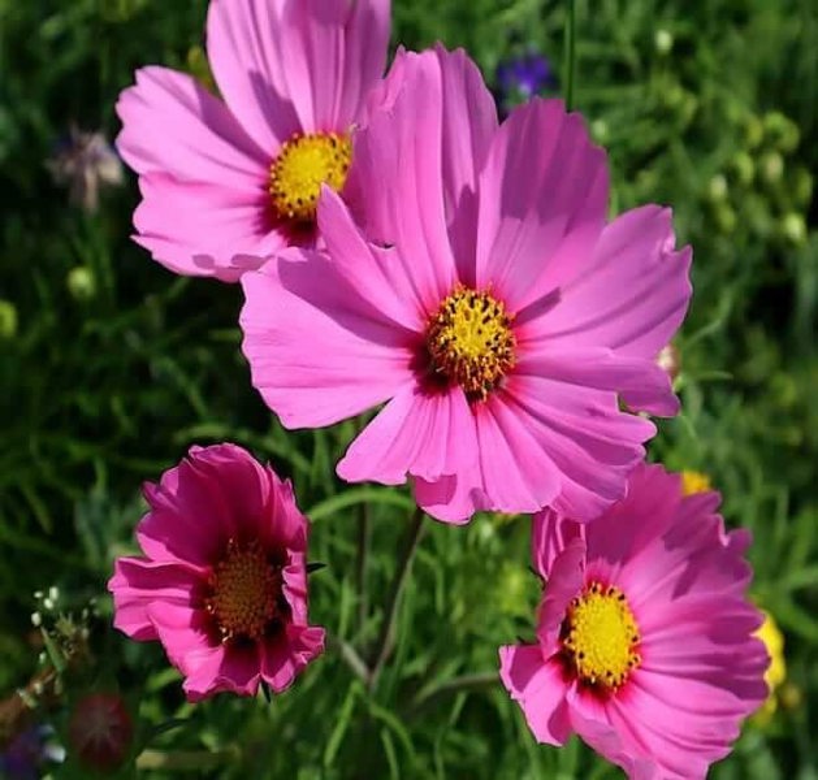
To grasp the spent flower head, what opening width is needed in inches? 0.8
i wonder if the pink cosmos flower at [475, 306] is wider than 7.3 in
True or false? false
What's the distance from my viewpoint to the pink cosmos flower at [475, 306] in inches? 13.0
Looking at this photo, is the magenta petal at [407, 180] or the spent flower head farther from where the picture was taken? spent flower head
